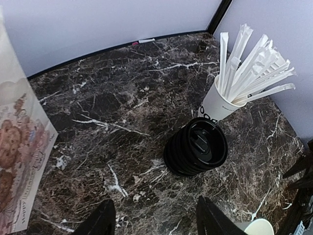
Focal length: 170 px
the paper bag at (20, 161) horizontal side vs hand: left
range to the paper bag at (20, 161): 18cm
